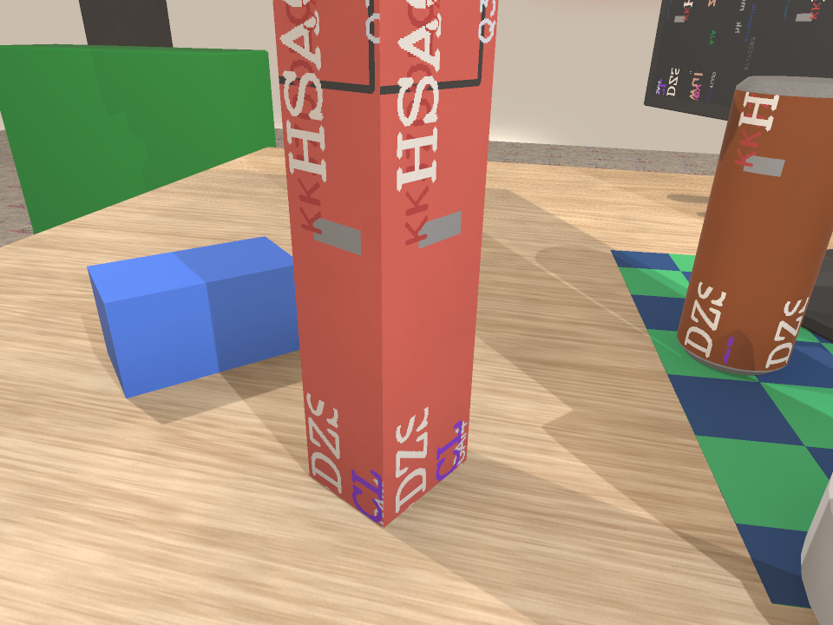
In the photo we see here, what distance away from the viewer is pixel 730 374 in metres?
0.289

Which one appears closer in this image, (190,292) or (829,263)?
(190,292)

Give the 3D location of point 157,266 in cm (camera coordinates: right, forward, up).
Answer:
(-12.3, 28.0, 2.2)

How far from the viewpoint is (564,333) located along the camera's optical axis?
12.83 inches

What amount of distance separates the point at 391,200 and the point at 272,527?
0.118 meters

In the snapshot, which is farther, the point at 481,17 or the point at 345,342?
the point at 345,342

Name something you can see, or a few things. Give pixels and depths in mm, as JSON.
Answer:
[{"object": "can", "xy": [763, 226], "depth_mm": 256}]

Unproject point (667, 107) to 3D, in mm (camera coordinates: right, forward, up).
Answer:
(227, 530, 185)

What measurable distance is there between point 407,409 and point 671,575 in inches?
3.79

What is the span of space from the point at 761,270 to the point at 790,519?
112mm

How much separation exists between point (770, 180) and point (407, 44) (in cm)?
18.8

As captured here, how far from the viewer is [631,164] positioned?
3.876 m

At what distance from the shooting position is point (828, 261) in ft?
1.341

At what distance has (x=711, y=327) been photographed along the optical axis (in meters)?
0.285

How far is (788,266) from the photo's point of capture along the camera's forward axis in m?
0.260

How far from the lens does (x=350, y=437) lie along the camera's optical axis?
19.1 cm

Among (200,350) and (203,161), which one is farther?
(203,161)

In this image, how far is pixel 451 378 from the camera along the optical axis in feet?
0.656
